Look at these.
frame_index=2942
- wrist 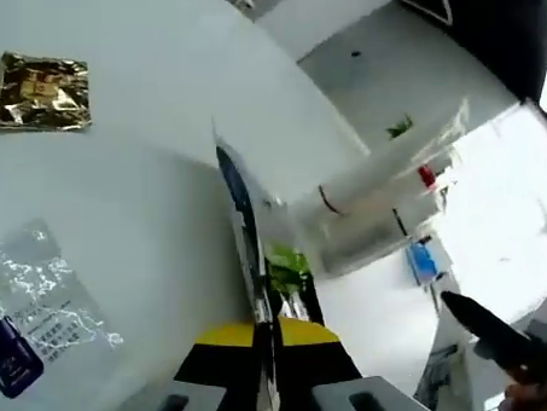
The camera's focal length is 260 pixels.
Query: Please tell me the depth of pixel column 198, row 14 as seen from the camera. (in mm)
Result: The depth is 342 millimeters.
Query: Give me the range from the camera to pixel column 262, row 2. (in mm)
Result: 2063 millimeters, roughly.
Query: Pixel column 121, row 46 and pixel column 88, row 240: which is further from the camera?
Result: Farther: pixel column 121, row 46
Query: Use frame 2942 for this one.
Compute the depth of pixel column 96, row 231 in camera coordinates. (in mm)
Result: About 87 millimeters.
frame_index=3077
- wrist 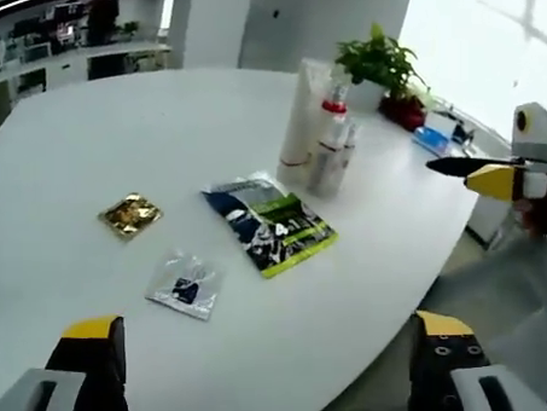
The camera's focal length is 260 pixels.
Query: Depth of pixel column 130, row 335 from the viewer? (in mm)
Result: Roughly 167 millimeters from the viewpoint.
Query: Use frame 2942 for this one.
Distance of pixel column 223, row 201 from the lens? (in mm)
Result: It's about 164 millimeters away.
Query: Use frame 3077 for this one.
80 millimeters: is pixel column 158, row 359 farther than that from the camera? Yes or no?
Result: Yes
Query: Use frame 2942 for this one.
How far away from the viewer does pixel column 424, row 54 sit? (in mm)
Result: The camera is 2144 millimeters from pixel column 424, row 54.
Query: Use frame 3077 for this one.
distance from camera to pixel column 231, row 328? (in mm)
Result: That's 198 millimeters.
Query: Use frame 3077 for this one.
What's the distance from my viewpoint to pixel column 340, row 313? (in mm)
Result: It's roughly 230 millimeters from the lens.
